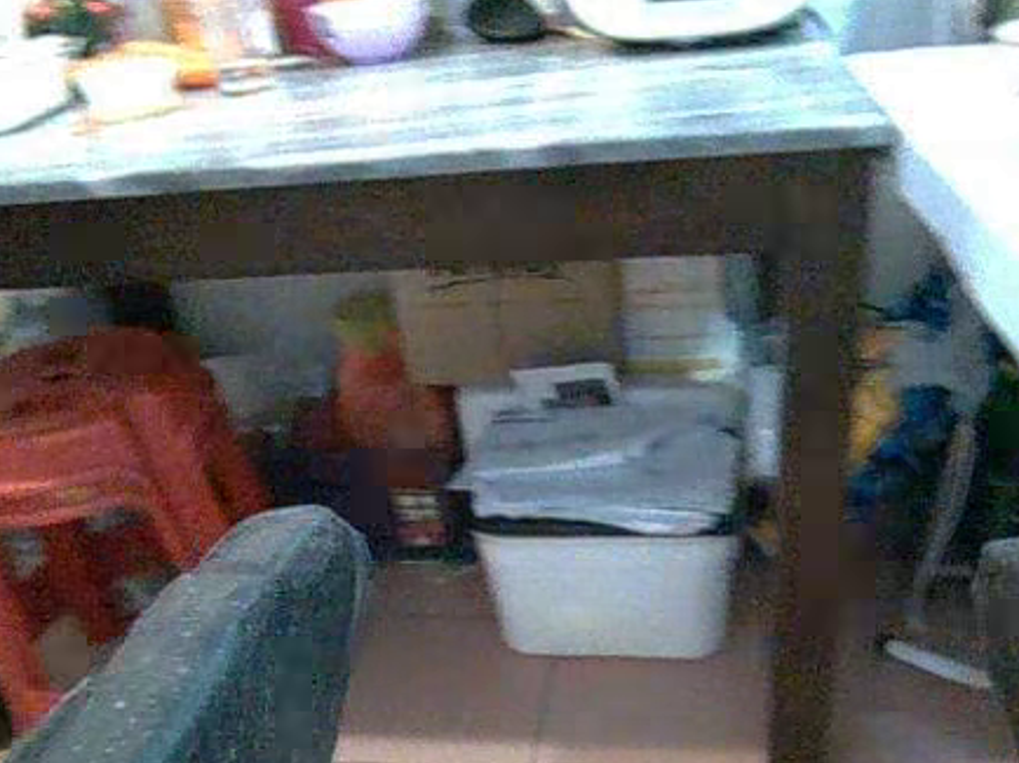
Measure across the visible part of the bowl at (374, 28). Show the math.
Physical size ≈ 12.5 cm
Edges: (315, 35), (425, 23)
Size in pixels = √((425 − 315)² + (35 − 23)²) = 111 px
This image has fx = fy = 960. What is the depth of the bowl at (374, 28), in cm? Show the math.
Depth = focal length × physical size ÷ size in pixels = 960 × 12.5 ÷ 111 = 108.1 cm
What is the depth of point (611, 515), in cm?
108.1
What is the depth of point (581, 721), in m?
1.15
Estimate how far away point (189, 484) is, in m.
1.00
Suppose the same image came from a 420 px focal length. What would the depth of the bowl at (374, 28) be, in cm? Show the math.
Depth = focal length × physical size ÷ size in pixels = 420 × 12.5 ÷ 111 = 47.3 cm
